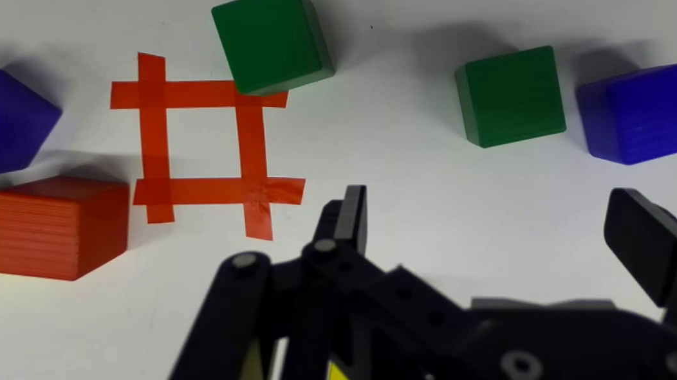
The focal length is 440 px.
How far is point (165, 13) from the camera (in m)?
0.289
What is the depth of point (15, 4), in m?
0.288
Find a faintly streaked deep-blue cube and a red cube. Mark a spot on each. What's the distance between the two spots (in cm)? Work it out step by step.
Faintly streaked deep-blue cube: pixel (659, 114), depth: about 24.7 cm
Red cube: pixel (35, 233), depth: about 25.3 cm
Gap in the image plane: about 36.1 cm
Depth gap = 25.3 - 24.7 = 0.6 cm
Distance = sqrt(gap in the image plane^2 + depth gap^2) = sqrt(36.1^2 + 0.6^2) = 36.1 cm
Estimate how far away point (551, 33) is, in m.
0.291
